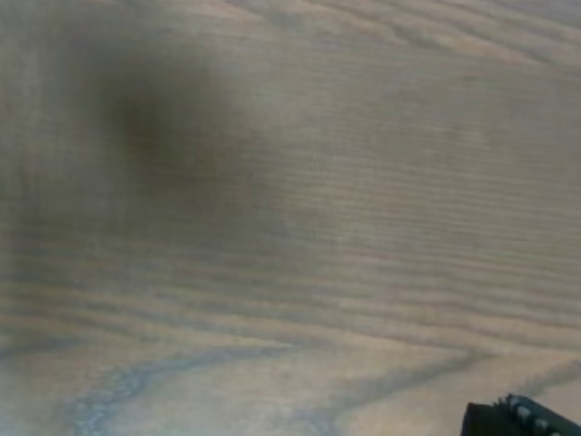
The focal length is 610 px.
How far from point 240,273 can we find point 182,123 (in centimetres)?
8.4

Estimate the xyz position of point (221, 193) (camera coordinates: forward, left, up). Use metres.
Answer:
(0.310, 0.036, 0.012)

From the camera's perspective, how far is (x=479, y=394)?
1.081 feet

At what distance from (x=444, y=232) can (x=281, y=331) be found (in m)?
0.11

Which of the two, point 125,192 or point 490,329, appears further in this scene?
point 490,329

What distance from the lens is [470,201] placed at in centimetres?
36.0

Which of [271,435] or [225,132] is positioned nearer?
[271,435]

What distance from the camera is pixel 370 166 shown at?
1.130 feet

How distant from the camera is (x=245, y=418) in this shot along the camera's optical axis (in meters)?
0.28

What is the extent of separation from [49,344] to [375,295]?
0.17m

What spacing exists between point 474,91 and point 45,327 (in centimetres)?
28.1

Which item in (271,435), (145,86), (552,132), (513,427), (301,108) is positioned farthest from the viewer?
(552,132)

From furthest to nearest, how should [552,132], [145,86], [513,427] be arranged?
[552,132] > [145,86] > [513,427]

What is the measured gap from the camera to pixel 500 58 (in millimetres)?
397

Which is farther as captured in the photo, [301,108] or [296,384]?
[301,108]

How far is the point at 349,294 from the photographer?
12.57 inches

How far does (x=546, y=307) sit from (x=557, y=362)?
1.19 inches

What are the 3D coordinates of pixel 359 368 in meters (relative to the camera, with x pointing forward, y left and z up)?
(0.311, -0.033, -0.075)

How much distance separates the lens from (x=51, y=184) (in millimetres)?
281

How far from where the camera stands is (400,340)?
32.2 centimetres

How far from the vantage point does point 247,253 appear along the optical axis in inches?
12.06

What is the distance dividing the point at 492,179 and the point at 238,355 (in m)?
0.18

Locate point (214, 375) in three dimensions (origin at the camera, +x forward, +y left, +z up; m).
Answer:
(0.284, 0.037, -0.075)
